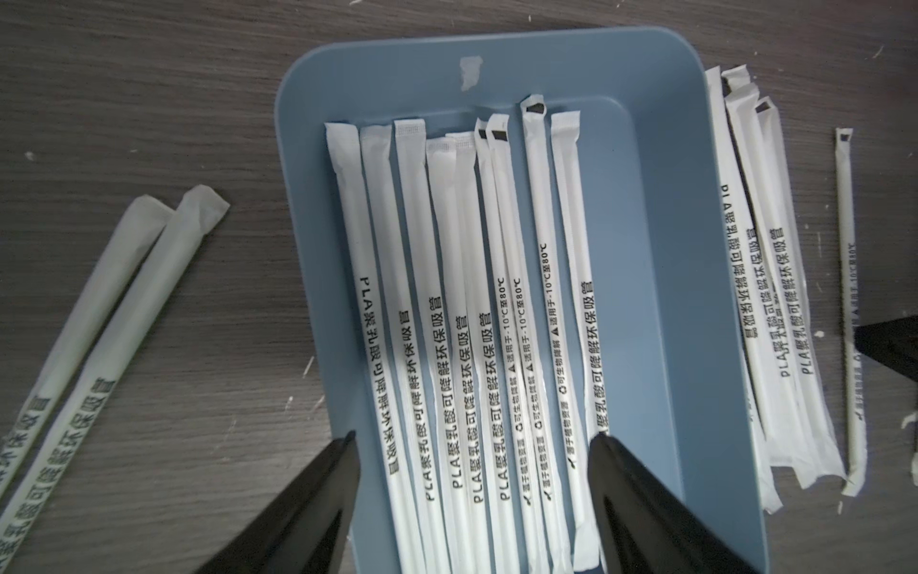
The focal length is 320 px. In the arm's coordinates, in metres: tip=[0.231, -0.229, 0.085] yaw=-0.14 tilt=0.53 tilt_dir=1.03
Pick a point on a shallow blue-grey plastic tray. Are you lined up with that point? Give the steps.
Shallow blue-grey plastic tray: pixel (660, 248)
Spot straight below the gripper: (436, 390)
Offset right in the image ≈ 0.126 m
Offset up in the image ≈ 0.066 m
Image right, in the arm's axes = (cos(yaw), sin(yaw)) = (cos(-0.14), sin(-0.14)) = (0.990, -0.140)
Image up, in the arm's axes = (-sin(yaw), cos(yaw)) = (0.140, 0.990)
Move = offset right × image right + offset up × image up = 0.126 × (0.990, -0.140) + 0.066 × (0.140, 0.990) = (0.134, 0.048) m
Goal = tip + move = (0.231, -0.229) + (0.134, 0.048) = (0.365, -0.181) m
Length of the move = √(0.134² + 0.048²) = 0.142 m
Lined up (within 0.02 m)? 0.142 ≥ 0.02, so no
